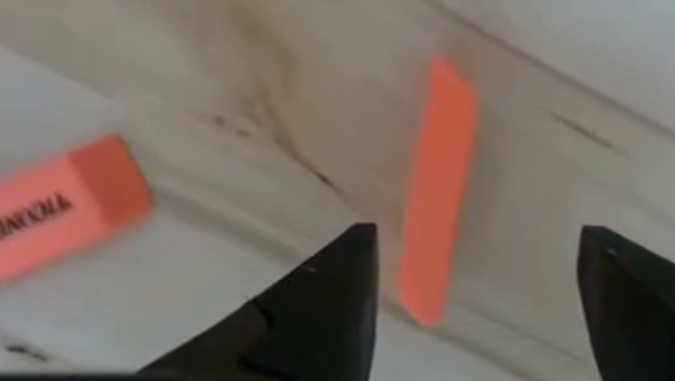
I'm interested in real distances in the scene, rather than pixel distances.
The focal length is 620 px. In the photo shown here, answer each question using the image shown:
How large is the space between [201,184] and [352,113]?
4.1cm

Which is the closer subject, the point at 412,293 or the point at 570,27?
the point at 570,27

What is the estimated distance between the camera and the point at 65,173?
15.2cm

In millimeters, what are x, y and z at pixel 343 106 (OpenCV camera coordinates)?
(2, -20, 147)

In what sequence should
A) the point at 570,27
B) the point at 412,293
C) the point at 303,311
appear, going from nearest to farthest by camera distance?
the point at 303,311 → the point at 570,27 → the point at 412,293

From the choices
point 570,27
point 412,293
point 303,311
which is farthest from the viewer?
point 412,293

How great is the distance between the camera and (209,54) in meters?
0.149

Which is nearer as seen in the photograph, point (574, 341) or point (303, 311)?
point (303, 311)

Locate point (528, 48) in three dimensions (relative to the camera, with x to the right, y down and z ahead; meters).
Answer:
(0.044, -0.033, 0.137)

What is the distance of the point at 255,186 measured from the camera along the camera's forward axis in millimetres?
156

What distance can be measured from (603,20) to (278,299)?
0.101m

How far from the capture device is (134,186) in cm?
15.9

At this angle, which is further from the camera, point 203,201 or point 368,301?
point 203,201

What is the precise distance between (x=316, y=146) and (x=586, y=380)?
0.299 ft

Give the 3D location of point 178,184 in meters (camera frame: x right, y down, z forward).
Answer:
(-0.038, -0.002, 0.159)

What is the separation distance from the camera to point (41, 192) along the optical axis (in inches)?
6.05

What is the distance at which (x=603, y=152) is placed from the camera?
140 millimetres

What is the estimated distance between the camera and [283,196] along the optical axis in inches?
6.12

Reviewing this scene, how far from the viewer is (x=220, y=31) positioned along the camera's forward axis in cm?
14.7

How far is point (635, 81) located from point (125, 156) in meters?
0.123

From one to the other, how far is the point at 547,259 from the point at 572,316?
17 millimetres

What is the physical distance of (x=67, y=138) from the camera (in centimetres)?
16.0
